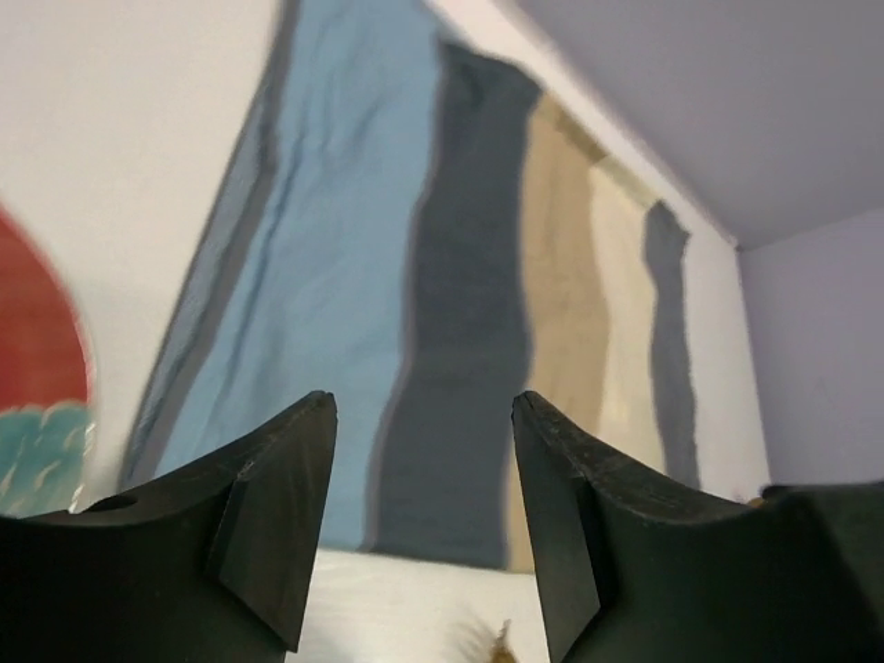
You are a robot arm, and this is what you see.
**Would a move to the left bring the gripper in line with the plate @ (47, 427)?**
yes

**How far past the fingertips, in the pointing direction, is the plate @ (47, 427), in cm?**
1.2 cm

